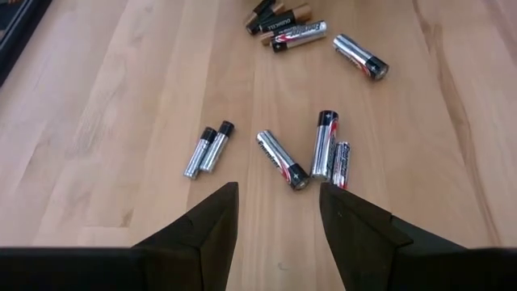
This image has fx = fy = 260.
(1) With the gripper at the image centre, which of its sides is less likely to bump the thin dark battery seen at x=367, y=61, right or left?
Solution: Left
(2) If you scatter-plot the objects' pixel coordinates on matplotlib's default y-up axes without inverting them, which of the silvery battery seen at x=293, y=173 or the thin dark battery seen at x=367, y=61 is plotted lower?
Solution: The thin dark battery
